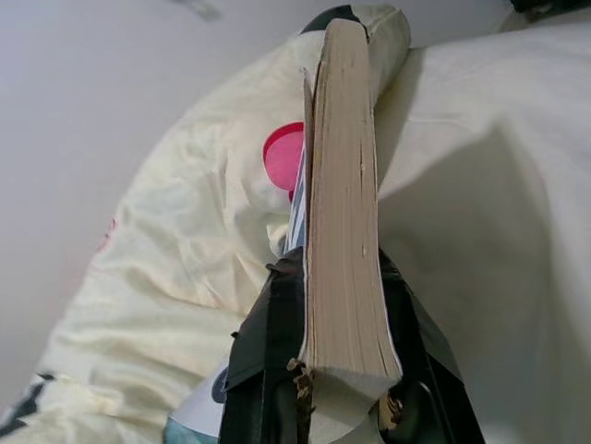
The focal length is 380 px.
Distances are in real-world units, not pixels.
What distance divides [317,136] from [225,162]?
0.688 feet

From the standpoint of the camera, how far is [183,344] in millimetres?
287

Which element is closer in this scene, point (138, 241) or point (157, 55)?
point (138, 241)

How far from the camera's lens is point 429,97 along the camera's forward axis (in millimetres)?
300

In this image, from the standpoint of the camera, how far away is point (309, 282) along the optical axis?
0.231ft

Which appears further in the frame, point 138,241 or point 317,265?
point 138,241

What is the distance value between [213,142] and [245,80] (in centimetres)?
7.0

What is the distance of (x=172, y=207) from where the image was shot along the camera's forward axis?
347mm

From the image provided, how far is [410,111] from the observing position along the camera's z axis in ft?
1.011

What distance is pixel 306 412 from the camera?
0.202 feet

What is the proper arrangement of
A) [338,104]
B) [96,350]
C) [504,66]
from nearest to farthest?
[338,104] < [504,66] < [96,350]

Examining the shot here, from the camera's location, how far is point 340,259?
2.90 inches

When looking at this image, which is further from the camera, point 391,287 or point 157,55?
point 157,55

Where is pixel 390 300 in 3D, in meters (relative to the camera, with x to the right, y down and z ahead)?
(0.020, 0.018, 0.080)

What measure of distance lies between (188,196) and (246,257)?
0.261ft

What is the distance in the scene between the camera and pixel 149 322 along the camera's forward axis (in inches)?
12.18

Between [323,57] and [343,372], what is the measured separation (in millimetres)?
90

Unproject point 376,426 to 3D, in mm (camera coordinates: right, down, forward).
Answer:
(15, 40, 72)

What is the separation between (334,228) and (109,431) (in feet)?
0.768

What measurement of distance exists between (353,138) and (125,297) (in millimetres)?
302

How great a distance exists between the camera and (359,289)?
0.232ft

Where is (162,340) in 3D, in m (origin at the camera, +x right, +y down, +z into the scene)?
(-0.105, 0.097, 0.294)

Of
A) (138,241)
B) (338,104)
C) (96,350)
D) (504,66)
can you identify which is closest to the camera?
(338,104)
